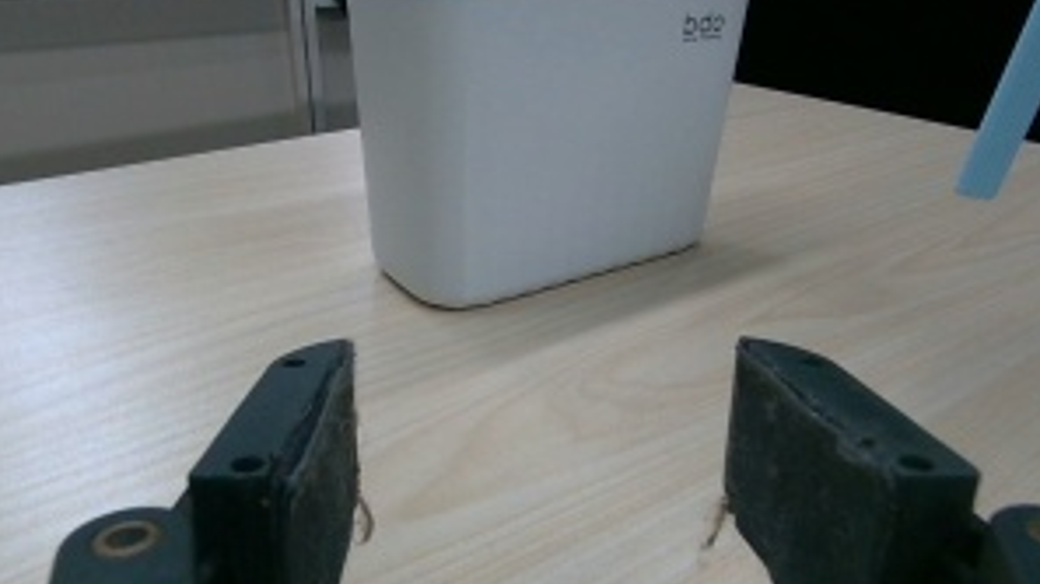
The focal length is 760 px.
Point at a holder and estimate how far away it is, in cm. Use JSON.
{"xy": [537, 145], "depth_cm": 26.0}
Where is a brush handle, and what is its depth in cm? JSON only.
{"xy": [1034, 61], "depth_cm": 21.9}
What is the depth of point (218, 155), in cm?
46.2
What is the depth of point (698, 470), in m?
0.203
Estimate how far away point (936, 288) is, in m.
0.300
